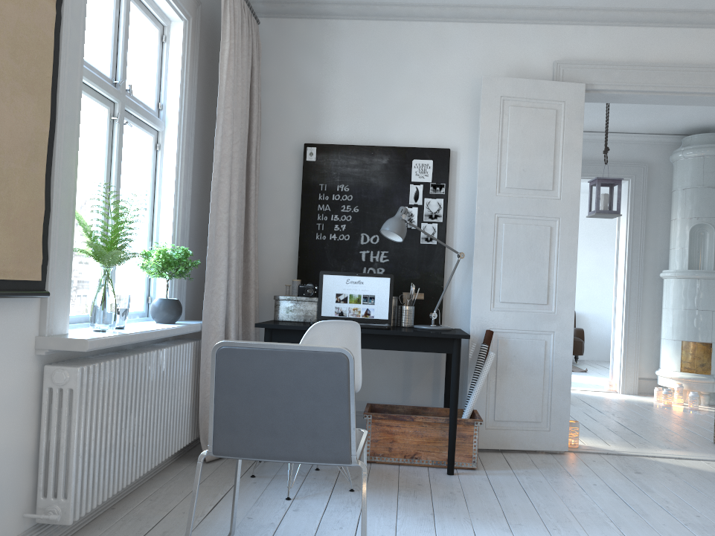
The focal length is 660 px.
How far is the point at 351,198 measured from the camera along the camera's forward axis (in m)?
4.29

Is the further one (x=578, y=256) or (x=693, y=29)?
(x=578, y=256)

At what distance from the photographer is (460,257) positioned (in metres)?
4.09

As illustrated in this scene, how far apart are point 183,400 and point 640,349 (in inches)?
214

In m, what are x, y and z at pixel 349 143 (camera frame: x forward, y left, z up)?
(4.36, 0.05, 0.82)

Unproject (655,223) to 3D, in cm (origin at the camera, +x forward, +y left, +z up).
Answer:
(715, -323, 48)

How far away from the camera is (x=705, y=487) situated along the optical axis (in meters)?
3.51

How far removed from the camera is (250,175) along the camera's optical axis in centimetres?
408

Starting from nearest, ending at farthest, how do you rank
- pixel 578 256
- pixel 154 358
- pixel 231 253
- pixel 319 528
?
pixel 319 528 → pixel 154 358 → pixel 231 253 → pixel 578 256

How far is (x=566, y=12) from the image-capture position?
4.20 metres

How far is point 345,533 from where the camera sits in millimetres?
2581

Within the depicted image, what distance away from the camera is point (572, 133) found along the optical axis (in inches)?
164

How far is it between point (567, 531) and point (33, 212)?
7.83 ft

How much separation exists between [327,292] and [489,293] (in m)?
1.01

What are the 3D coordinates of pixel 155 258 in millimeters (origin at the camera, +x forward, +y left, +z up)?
(3327, 1016, 48)

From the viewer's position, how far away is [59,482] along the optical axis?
7.40 ft

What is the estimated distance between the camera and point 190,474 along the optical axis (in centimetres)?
329

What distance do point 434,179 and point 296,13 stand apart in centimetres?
143

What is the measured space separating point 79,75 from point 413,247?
234 cm

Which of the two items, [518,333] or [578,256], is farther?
[578,256]

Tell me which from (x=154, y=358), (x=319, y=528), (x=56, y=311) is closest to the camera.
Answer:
(x=56, y=311)

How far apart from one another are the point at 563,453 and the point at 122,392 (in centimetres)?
280

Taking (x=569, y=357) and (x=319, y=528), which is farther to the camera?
(x=569, y=357)
